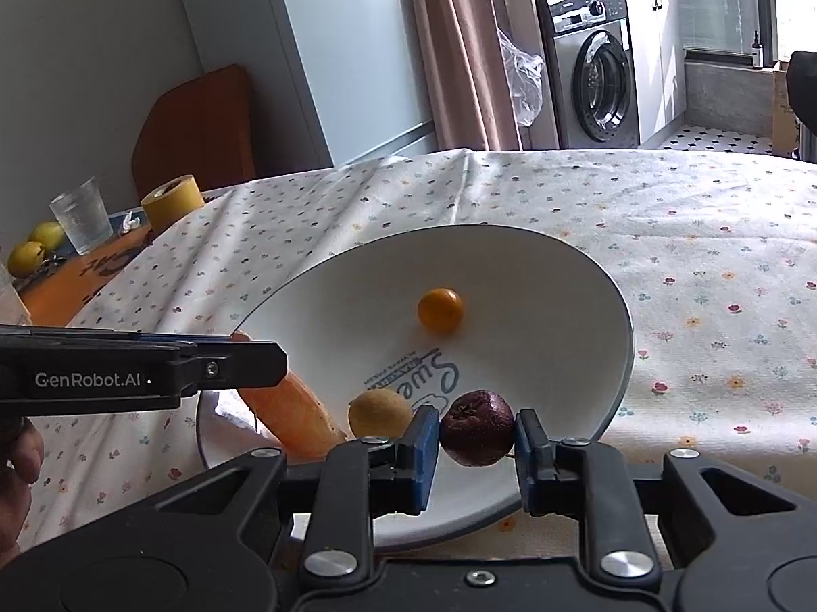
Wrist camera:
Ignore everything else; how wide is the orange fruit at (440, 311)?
about 2.5 centimetres
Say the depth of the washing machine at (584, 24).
about 156.8 centimetres
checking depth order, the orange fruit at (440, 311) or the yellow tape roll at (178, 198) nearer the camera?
the orange fruit
